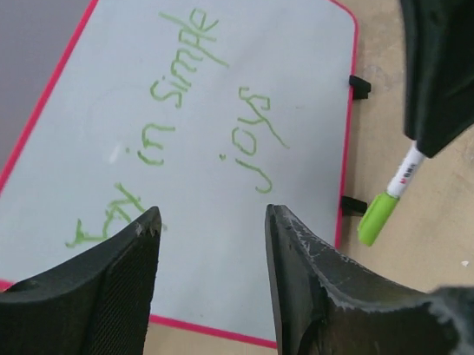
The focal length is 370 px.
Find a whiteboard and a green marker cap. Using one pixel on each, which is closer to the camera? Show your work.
Whiteboard: at (189, 122), depth ~ 33.6 cm
Green marker cap: at (381, 207), depth ~ 23.9 cm
Depths: 23.9 < 33.6
Closer to the camera: green marker cap
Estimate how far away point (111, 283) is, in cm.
8.6
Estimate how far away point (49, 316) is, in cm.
5.9
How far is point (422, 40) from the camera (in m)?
0.183
